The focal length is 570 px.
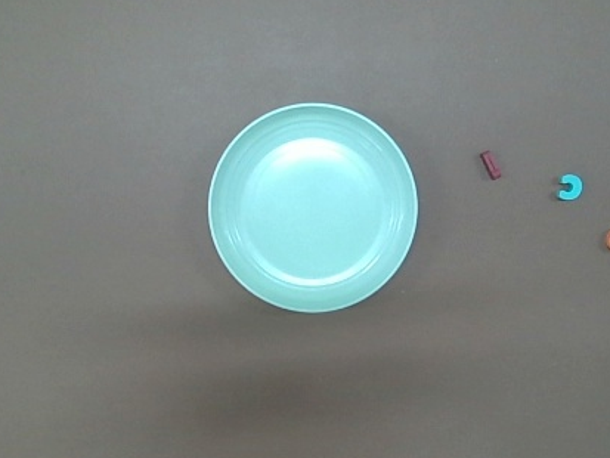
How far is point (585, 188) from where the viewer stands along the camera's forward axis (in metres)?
0.571

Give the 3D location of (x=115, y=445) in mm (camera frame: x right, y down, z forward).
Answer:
(-200, 229, 584)

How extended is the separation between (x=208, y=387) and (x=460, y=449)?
0.272 meters

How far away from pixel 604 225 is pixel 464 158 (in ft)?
0.515

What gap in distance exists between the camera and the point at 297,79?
558mm

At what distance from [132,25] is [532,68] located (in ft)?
1.251

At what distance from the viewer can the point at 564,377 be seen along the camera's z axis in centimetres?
58.5

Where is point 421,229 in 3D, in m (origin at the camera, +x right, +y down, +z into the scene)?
(0.115, 0.001, 0.572)

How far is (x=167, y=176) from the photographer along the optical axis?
22.14 inches

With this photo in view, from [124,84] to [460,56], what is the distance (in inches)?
12.61

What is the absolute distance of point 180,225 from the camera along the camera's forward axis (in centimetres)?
56.6

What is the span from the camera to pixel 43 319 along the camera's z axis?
1.876 feet

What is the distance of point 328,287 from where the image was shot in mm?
561

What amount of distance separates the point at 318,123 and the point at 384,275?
0.158 meters

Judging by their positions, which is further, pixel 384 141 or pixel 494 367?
pixel 494 367

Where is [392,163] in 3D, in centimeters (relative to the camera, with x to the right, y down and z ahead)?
(8.1, -6.1, 54.6)

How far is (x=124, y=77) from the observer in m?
0.554

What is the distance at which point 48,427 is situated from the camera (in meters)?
0.581

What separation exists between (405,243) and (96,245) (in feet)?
0.997
